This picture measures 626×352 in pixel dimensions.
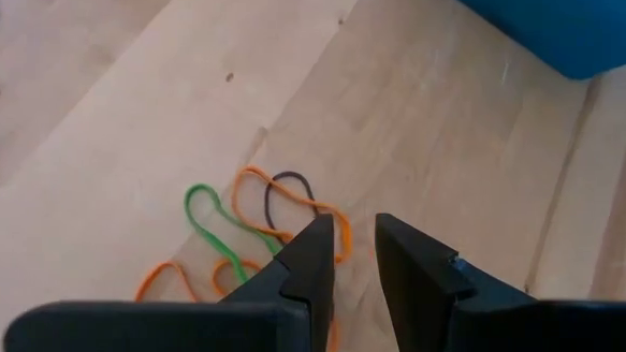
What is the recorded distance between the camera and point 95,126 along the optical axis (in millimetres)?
187

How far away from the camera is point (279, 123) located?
0.208 metres

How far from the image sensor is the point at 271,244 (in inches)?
7.54

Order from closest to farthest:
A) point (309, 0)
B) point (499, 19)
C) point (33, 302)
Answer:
1. point (33, 302)
2. point (309, 0)
3. point (499, 19)

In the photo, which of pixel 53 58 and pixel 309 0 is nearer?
pixel 53 58

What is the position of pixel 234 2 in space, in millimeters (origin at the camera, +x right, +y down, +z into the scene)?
(-49, -110, 219)

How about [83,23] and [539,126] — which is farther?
[539,126]

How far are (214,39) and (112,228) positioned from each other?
122 mm

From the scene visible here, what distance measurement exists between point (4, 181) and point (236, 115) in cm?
11.8

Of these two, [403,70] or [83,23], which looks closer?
[83,23]

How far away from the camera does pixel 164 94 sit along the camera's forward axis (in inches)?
7.79

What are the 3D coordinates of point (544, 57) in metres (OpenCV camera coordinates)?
(0.177, -0.090, 0.258)

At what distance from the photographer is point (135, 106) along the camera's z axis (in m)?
0.194

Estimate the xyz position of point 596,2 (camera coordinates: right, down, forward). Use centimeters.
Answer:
(17.4, -10.6, 20.6)

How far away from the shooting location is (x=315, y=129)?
21.2 centimetres

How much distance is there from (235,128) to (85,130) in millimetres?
78

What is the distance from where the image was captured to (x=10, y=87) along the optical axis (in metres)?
0.183

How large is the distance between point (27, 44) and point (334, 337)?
229mm

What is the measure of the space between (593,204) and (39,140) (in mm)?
350

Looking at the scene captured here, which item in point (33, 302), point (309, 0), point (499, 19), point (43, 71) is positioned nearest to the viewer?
point (33, 302)

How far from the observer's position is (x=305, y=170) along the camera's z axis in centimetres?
20.5

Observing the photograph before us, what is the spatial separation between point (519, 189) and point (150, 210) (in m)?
0.231

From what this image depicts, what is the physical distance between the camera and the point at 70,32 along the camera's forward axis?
0.195 metres
